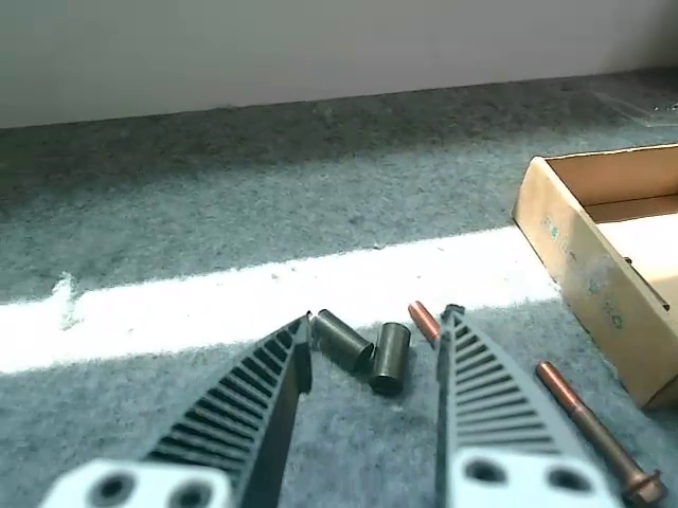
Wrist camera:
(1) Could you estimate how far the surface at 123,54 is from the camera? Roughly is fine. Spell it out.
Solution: fifteen inches
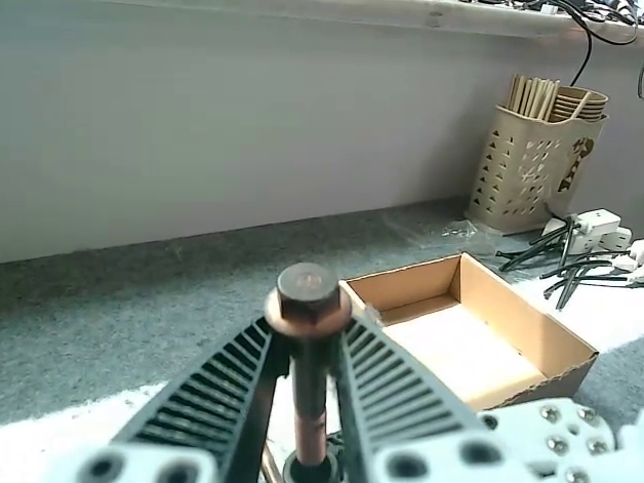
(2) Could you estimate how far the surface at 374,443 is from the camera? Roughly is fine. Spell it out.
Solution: three inches
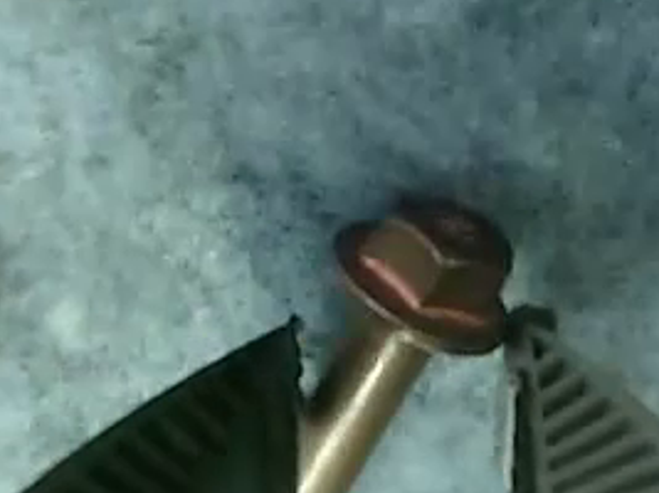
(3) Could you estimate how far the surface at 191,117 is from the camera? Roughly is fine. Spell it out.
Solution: five inches
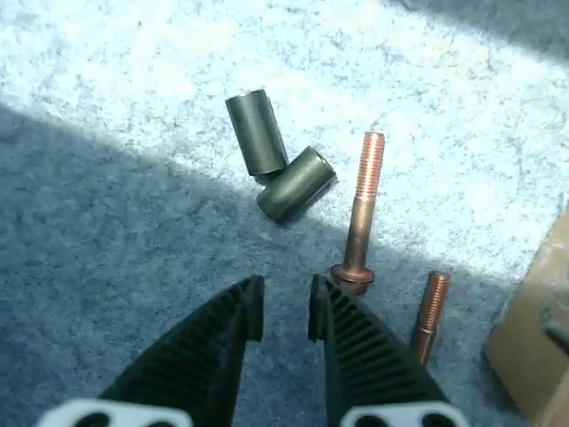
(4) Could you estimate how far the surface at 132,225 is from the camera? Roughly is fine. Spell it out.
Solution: eight inches
